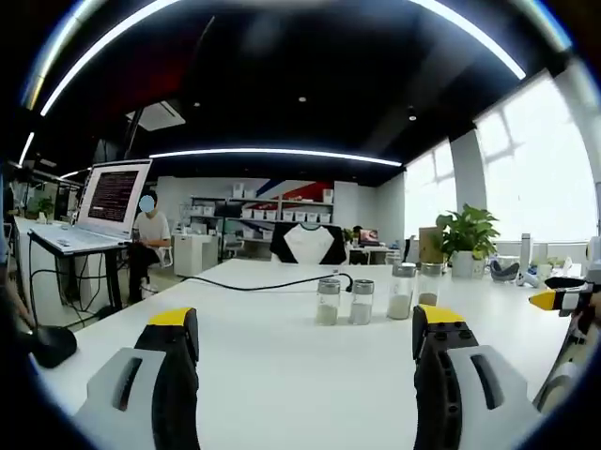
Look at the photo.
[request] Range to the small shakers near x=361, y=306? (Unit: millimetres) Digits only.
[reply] 351
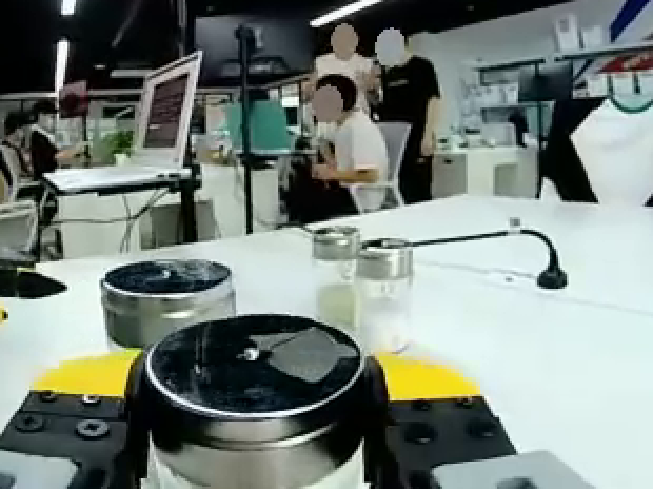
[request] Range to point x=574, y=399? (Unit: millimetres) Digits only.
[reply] 255
